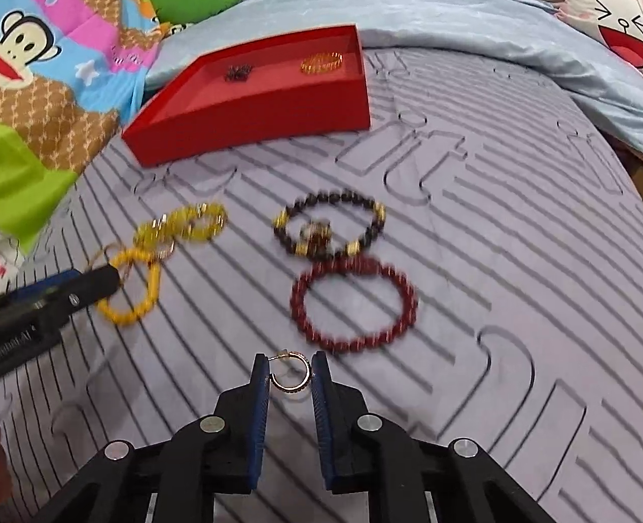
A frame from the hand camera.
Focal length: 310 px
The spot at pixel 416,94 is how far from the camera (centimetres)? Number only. 28.6
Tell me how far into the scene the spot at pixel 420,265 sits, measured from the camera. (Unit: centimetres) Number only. 17.3
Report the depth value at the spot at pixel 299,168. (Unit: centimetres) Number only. 23.8
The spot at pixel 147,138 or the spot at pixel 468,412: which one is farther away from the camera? spot at pixel 147,138
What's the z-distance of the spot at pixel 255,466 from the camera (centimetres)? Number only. 5.9
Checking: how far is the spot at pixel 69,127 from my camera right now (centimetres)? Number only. 37.0
